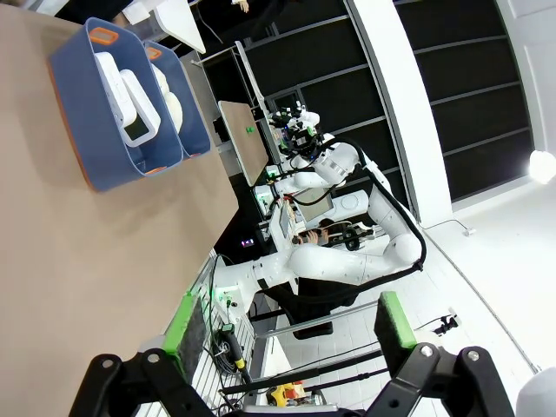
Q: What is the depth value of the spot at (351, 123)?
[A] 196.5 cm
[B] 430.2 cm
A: B
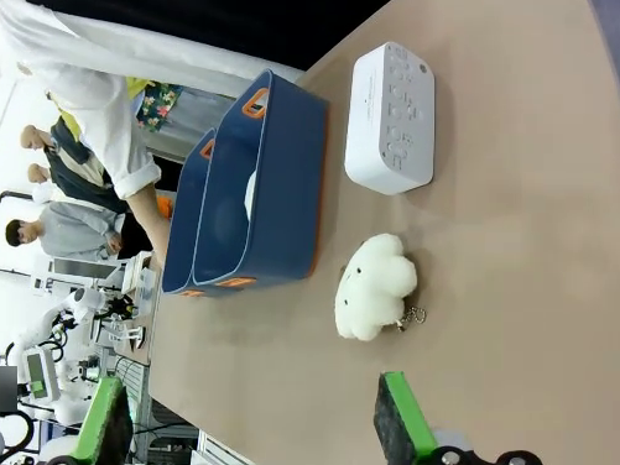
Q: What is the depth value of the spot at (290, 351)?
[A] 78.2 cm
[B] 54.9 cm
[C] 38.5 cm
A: B
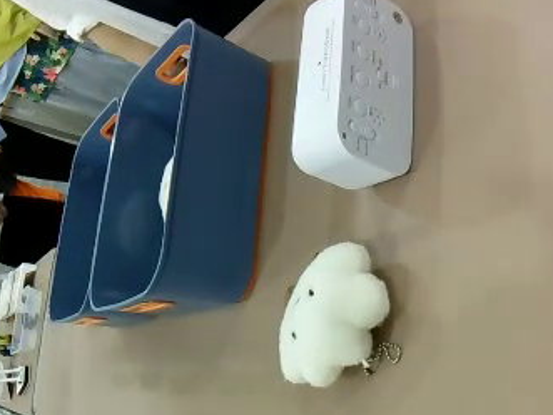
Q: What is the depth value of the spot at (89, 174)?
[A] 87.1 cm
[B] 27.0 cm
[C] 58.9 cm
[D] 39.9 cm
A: A
